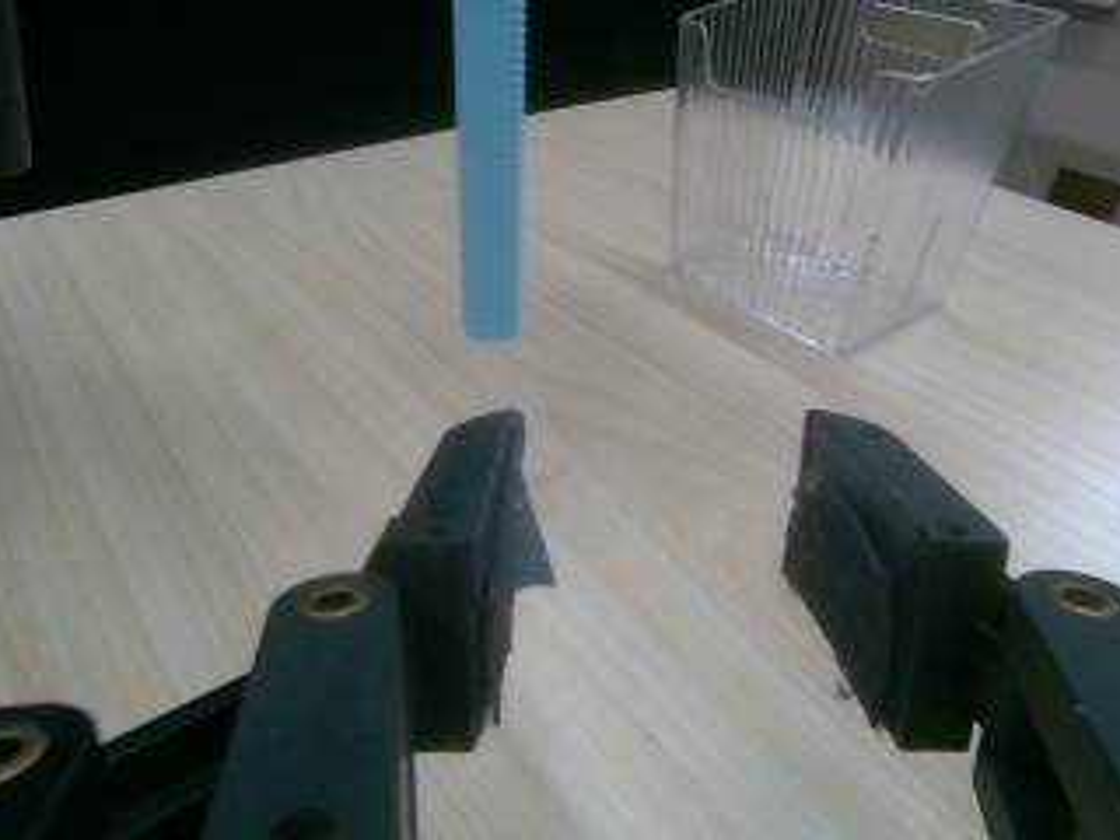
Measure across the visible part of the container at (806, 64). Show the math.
Real size ≈ 12.3 cm
Edges: (675, 168), (993, 179)
Size in pixels = √((993 - 675)² + (179 - 168)²) = 318 px
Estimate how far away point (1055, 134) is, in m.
1.484
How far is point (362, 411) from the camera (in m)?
0.260
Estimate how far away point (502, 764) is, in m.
0.165
